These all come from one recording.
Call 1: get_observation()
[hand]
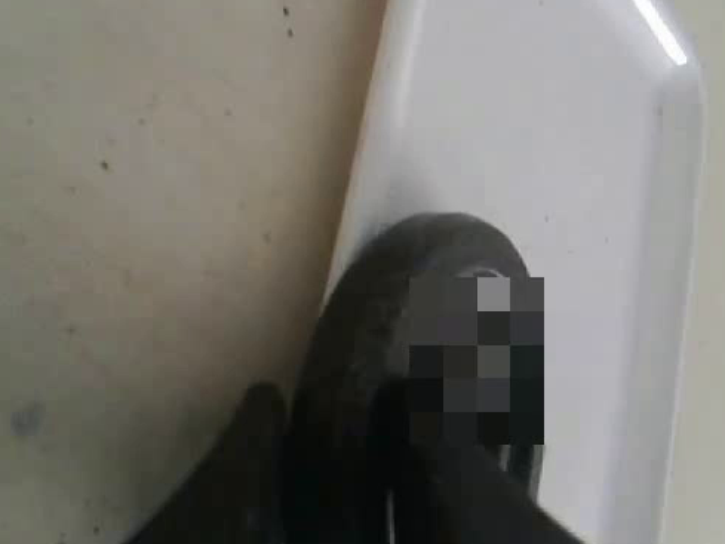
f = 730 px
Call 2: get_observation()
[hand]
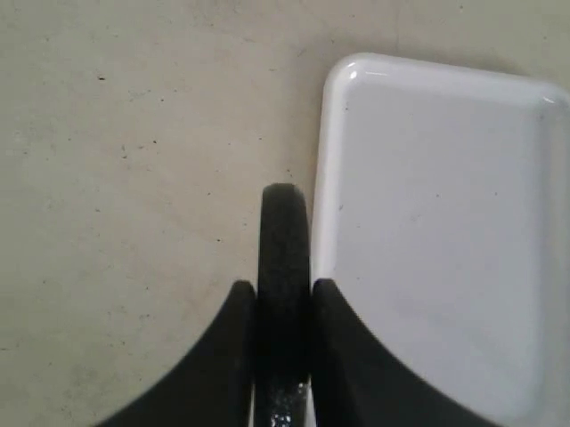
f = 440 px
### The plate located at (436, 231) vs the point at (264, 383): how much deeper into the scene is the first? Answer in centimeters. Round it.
Compared with the point at (264, 383), the plate located at (436, 231) is farther from the lens by 23 cm.

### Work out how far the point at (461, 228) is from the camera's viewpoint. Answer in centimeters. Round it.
The depth of the point at (461, 228) is 32 cm.

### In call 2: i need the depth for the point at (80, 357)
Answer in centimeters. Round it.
From the lens, the point at (80, 357) is about 28 cm away.

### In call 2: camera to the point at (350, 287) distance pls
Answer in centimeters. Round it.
The z-distance from the camera to the point at (350, 287) is 31 cm.

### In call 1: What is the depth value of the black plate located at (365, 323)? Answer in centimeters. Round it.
The scene depth at the black plate located at (365, 323) is 12 cm.

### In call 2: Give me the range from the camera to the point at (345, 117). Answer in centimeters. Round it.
The camera is separated from the point at (345, 117) by 32 cm.

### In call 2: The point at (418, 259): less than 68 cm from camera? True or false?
True

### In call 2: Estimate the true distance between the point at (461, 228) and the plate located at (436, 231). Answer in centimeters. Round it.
In the real scene, the point at (461, 228) and the plate located at (436, 231) are separated by 2 cm, point to point.

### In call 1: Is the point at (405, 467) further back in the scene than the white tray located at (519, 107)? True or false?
False

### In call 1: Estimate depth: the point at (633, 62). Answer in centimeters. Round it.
The picture puts the point at (633, 62) at a depth of 27 cm.

